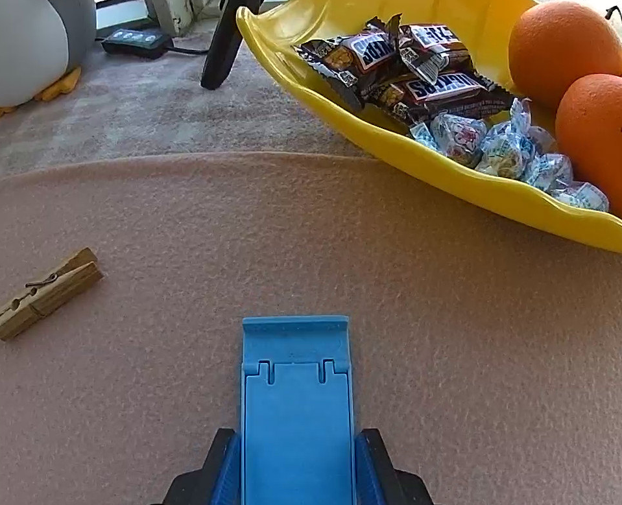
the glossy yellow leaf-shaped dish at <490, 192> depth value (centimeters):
11.4
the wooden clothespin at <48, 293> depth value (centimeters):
14.1
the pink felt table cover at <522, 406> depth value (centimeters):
12.3
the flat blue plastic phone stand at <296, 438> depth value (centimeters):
11.3
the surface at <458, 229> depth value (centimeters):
16.3
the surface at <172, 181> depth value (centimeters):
18.2
